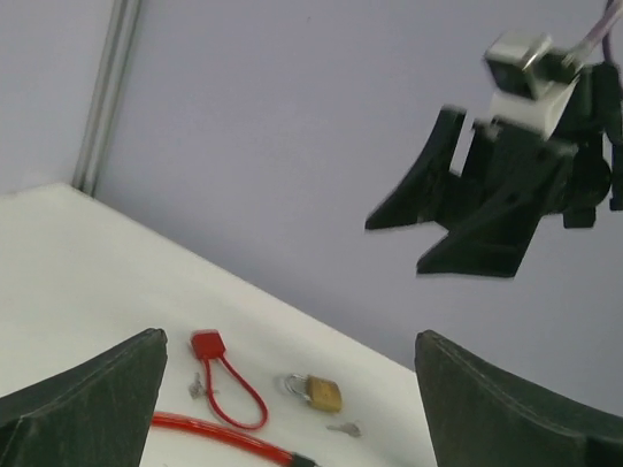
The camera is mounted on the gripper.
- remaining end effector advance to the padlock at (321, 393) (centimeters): 15.7
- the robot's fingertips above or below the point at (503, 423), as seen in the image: above
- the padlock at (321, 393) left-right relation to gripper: right
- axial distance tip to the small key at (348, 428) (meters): 0.122
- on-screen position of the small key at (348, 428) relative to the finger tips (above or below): below
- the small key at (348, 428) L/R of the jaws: right
